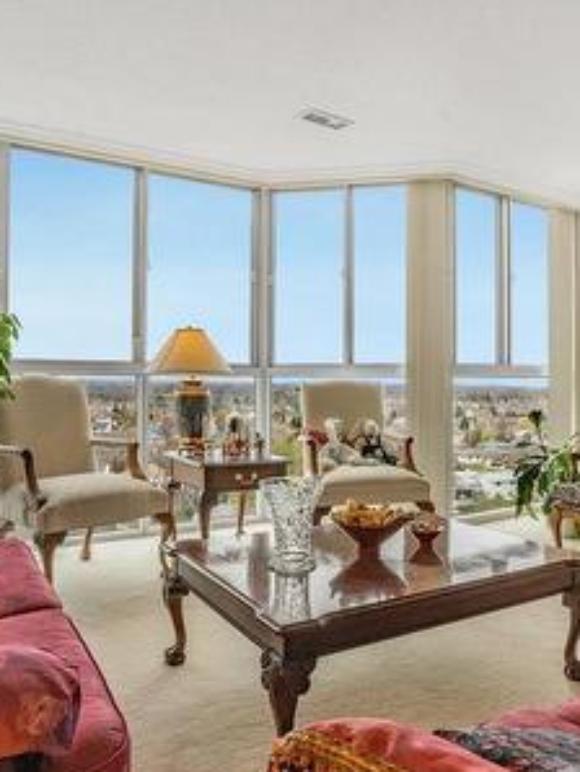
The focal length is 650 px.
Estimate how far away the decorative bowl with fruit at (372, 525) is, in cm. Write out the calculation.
Edges: (329, 513), (414, 518)
True span ≈ 29.8 cm
Span in pixels = √((414 - 329)² + (518 - 513)²) = 85 px
Depth = focal length × true span / span in pixels = 650 × 29.8 / 85 = 227.9 cm
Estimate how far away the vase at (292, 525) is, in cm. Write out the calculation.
Edges: (289, 475), (289, 576)
True span ≈ 33.9 cm
Span in pixels = 576 - 475 = 101 px
Depth = focal length × true span / span in pixels = 650 × 33.9 / 101 = 218.2 cm
